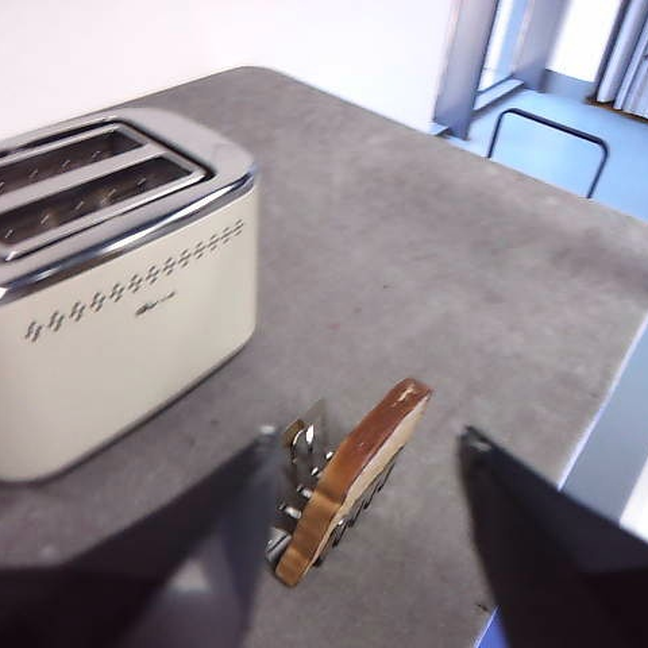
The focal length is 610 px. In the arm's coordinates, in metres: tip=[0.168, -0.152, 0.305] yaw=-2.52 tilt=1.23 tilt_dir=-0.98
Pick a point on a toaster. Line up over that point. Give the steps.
Toaster: at (93, 296)
Spot straight below the gripper: below the image
Offset right in the image ≈ -0.157 m
Offset up in the image ≈ 0.211 m
Image right, in the arm's axes = (cos(yaw), sin(yaw)) = (cos(-2.52), sin(-2.52)) = (-0.813, -0.582)
Image up, in the arm's axes = (-sin(yaw), cos(yaw)) = (0.582, -0.813)
Move = offset right × image right + offset up × image up = -0.157 × (-0.813, -0.582) + 0.211 × (0.582, -0.813) = (0.250, -0.080) m
Goal = tip + move = (0.168, -0.152) + (0.250, -0.080) = (0.418, -0.232) m
Distance to move = √(0.250² + (-0.080)²) = 0.262 m
Lined up before the move (within 0.02 m)? 0.262 ≥ 0.02, so no
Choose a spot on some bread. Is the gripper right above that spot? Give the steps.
Bread: at (358, 467)
Spot straight below the gripper: below the image
Offset right in the image ≈ 0.006 m
Offset up in the image ≈ 0.111 m
Image right, in the arm's axes = (cos(yaw), sin(yaw)) = (cos(-2.52), sin(-2.52)) = (-0.813, -0.582)
Image up, in the arm's axes = (-sin(yaw), cos(yaw)) = (0.582, -0.813)
Move = offset right × image right + offset up × image up = 0.006 × (-0.813, -0.582) + 0.111 × (0.582, -0.813) = (0.060, -0.094) m
Goal = tip + move = (0.168, -0.152) + (0.060, -0.094) = (0.228, -0.246) m
Distance to move = √(0.060² + (-0.094)²) = 0.112 m
Lined up (within 0.02 m)? 0.112 ≥ 0.02, so no
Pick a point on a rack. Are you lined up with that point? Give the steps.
Rack: at (296, 459)
Spot straight below the gripper: below the image
Offset right in the image ≈ -0.034 m
Offset up in the image ≈ 0.215 m
Image right, in the arm's axes = (cos(yaw), sin(yaw)) = (cos(-2.52), sin(-2.52)) = (-0.813, -0.582)
Image up, in the arm's axes = (-sin(yaw), cos(yaw)) = (0.582, -0.813)
Move = offset right × image right + offset up × image up = -0.034 × (-0.813, -0.582) + 0.215 × (0.582, -0.813) = (0.153, -0.155) m
Goal = tip + move = (0.168, -0.152) + (0.153, -0.155) = (0.321, -0.307) m
Distance to move = √(0.153² + (-0.155)²) = 0.218 m
Lined up (within 0.02 m)? 0.218 ≥ 0.02, so no
